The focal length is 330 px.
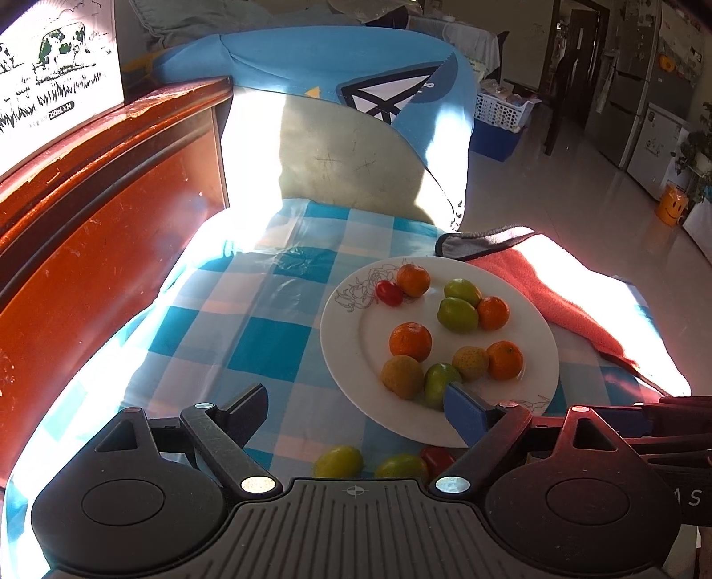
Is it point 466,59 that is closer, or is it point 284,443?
point 284,443

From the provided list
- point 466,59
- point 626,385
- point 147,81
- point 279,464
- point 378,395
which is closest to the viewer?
point 279,464

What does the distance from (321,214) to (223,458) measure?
0.367m

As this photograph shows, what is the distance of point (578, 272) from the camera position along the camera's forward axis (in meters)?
0.311

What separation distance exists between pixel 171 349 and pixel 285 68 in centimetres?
31.8

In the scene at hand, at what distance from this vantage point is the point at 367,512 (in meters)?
0.051

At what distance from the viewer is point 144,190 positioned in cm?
25.5

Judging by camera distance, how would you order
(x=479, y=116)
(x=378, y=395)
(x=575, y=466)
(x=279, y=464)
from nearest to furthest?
(x=575, y=466), (x=279, y=464), (x=378, y=395), (x=479, y=116)

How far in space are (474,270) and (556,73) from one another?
223.7 centimetres

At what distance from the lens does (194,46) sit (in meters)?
0.288

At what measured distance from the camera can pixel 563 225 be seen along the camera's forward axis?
1146 millimetres

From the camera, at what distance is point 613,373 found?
25.4 cm

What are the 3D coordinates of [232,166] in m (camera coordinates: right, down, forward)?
(-0.169, -0.194, 0.404)

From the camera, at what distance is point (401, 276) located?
0.967 ft

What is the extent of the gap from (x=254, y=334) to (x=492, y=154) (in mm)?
1717

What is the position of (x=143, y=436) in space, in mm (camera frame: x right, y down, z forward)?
(-57, 35, 72)

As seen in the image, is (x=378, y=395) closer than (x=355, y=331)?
Yes

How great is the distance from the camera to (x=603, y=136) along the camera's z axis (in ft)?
7.203

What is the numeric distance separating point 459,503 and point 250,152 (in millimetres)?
442

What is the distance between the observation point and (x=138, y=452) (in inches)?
2.48

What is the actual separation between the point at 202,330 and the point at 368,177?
0.856ft

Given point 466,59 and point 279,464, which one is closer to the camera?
point 279,464

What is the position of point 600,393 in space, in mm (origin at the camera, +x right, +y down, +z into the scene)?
(224, 78, 238)
